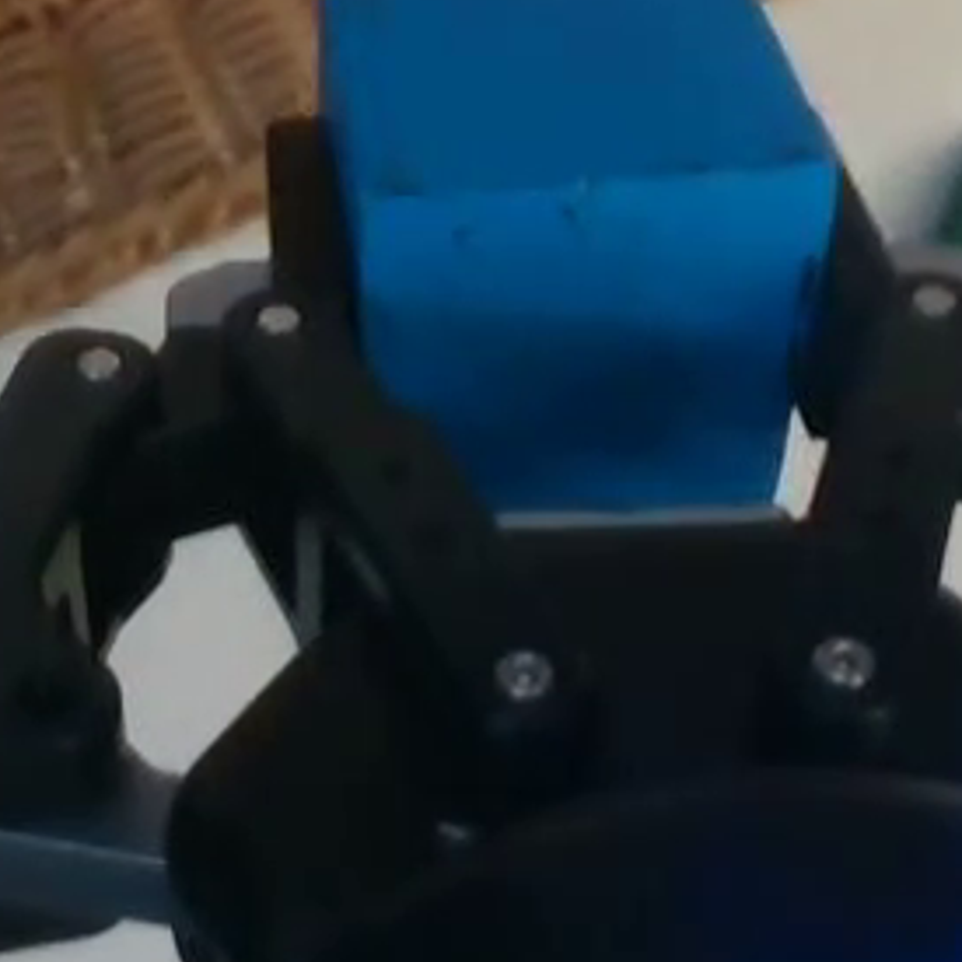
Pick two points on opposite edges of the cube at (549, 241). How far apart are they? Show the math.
Physical size ≈ 4.3 cm
Opposite edges: (356, 257), (833, 218)
Size in pixels = √((833 − 356)² + (257 − 218)²) = 479 px
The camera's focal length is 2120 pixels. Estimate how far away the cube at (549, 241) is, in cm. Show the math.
Depth = focal length × physical size / size in pixels = 2120 × 4.3 / 479 = 19.0 cm
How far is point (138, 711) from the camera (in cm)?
55.7
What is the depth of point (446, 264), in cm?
19.1
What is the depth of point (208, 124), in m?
0.387
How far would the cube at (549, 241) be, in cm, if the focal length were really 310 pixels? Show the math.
Depth = focal length × physical size / size in pixels = 310 × 4.3 / 479 = 2.8 cm
